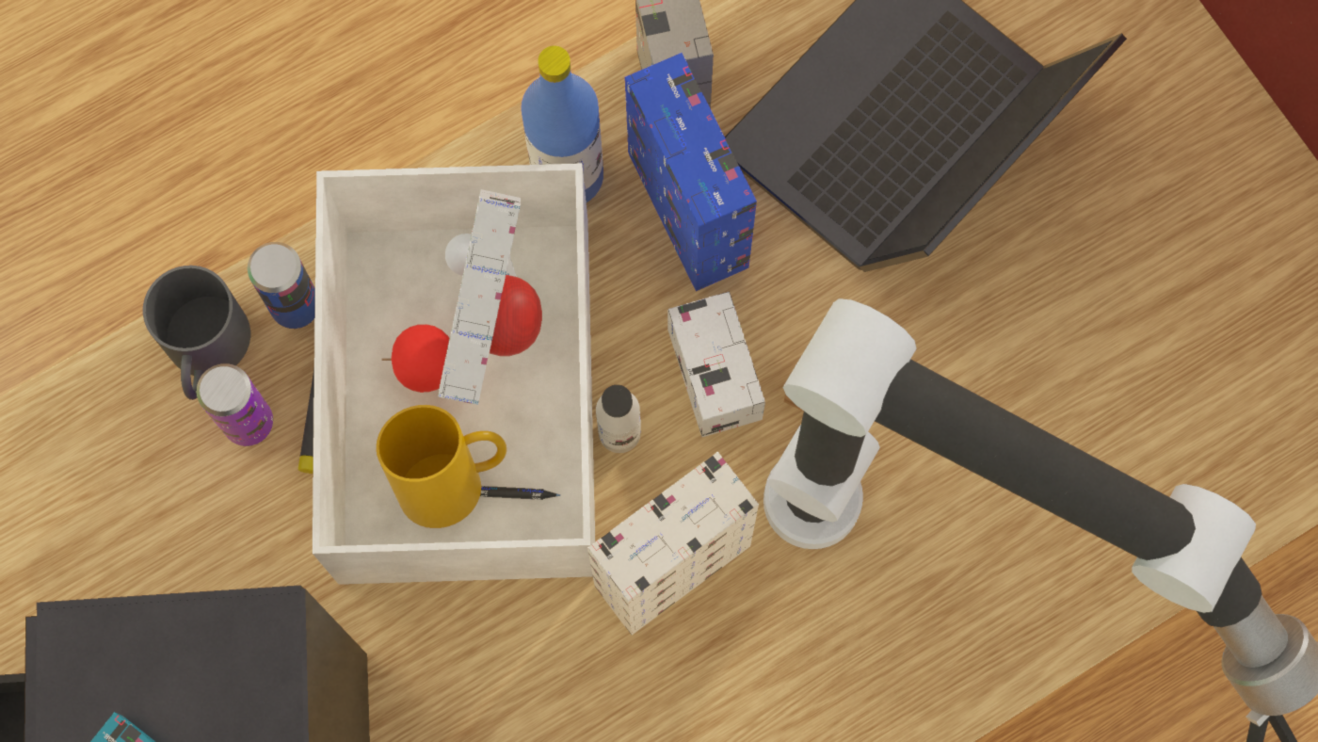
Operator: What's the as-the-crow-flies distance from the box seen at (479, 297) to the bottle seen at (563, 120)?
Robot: 0.19 m
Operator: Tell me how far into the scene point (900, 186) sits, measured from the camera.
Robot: 2.30 m
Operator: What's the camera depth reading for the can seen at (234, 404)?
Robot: 2.12 m
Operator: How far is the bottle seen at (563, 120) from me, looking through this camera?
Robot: 2.11 m
